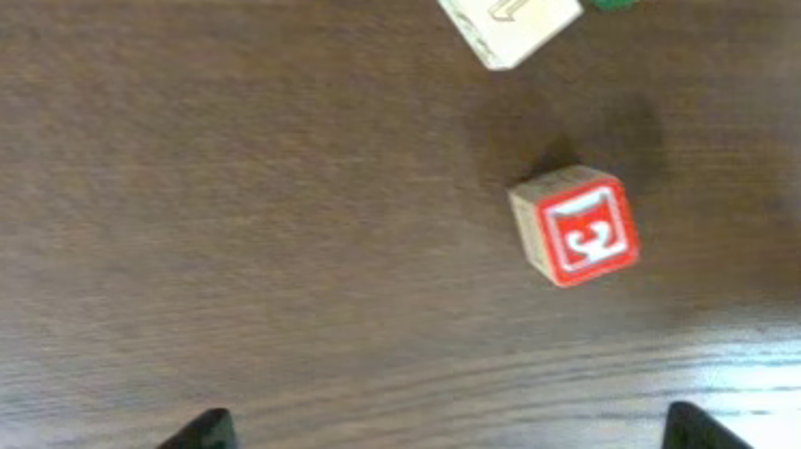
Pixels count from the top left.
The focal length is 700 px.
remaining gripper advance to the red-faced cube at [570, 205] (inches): 5
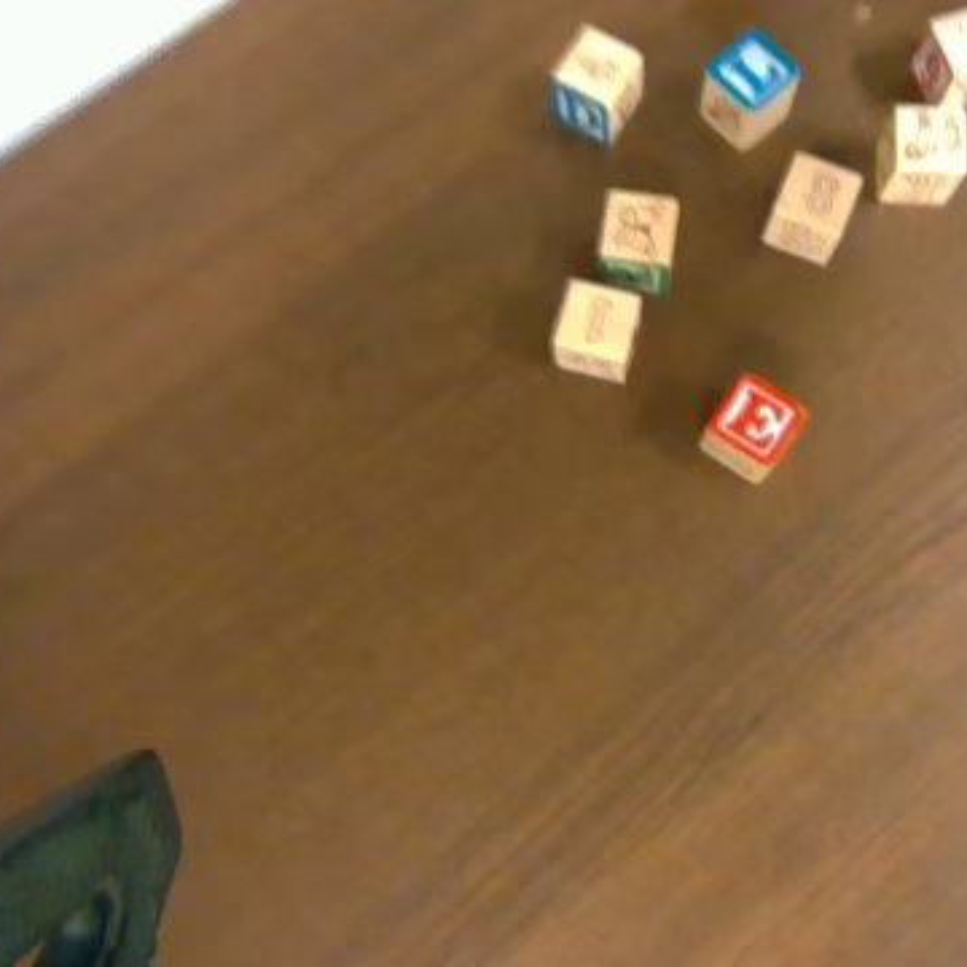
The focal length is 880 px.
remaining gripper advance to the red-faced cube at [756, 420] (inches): 10
